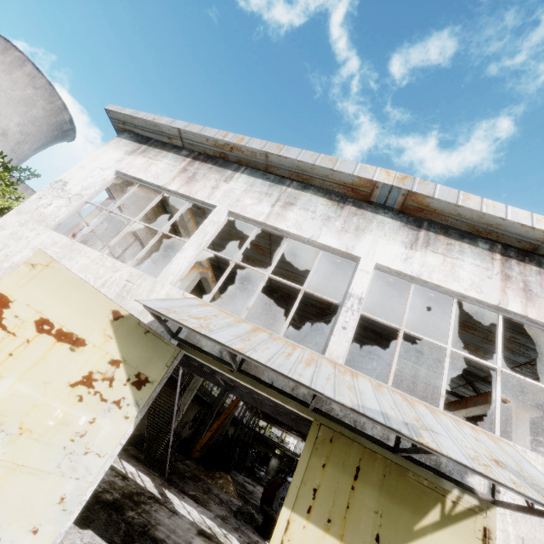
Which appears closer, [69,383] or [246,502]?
[69,383]

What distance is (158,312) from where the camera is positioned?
13.1 feet

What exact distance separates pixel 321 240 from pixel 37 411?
6.12 m

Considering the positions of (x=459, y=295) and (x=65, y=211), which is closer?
(x=459, y=295)

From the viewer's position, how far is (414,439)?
10.2 ft

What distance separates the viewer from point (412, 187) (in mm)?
7012

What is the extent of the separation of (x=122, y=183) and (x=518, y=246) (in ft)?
40.6

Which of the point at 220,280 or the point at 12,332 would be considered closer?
the point at 12,332

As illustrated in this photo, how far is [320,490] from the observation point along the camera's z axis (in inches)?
163

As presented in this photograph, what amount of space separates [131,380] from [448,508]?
5315 mm

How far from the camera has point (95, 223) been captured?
746 centimetres

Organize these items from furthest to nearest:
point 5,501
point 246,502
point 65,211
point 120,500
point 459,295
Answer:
point 246,502, point 120,500, point 65,211, point 459,295, point 5,501

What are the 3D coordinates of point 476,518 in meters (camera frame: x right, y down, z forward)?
(2.98, 3.59, 3.97)

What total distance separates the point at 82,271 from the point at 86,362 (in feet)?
10.1

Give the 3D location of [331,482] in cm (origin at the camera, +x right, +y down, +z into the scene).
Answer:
(93, 325, 421)

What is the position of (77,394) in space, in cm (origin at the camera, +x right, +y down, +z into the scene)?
(-292, 185, 409)

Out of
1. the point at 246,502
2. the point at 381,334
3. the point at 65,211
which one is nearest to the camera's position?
the point at 65,211

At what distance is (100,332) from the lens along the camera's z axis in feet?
14.2

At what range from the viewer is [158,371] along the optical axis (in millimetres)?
4992

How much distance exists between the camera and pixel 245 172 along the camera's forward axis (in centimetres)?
835

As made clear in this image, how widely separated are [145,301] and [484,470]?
15.9 feet

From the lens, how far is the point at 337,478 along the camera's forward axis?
4234mm

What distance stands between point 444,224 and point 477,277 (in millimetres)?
1702
